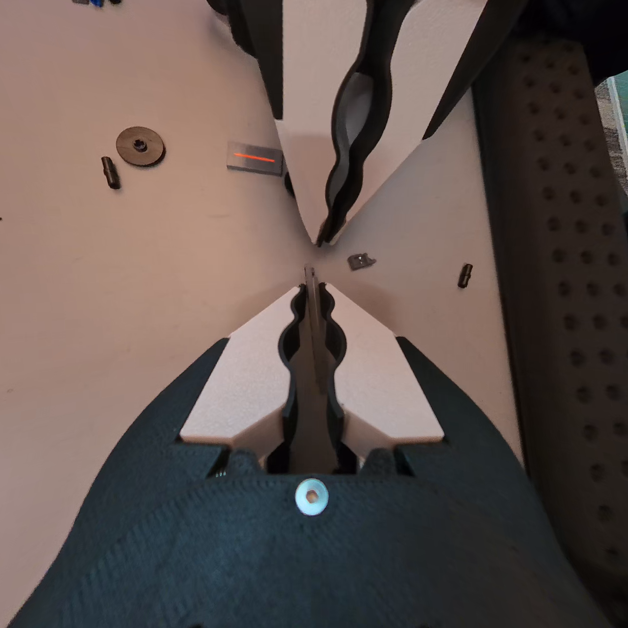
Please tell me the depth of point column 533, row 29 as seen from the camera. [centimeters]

19.7 cm

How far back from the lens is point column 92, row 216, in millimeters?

139 mm

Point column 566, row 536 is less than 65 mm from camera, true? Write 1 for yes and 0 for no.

0

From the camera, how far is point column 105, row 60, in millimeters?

152 mm

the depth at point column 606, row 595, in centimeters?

14.2 cm

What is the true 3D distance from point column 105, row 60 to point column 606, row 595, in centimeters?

40.7 cm

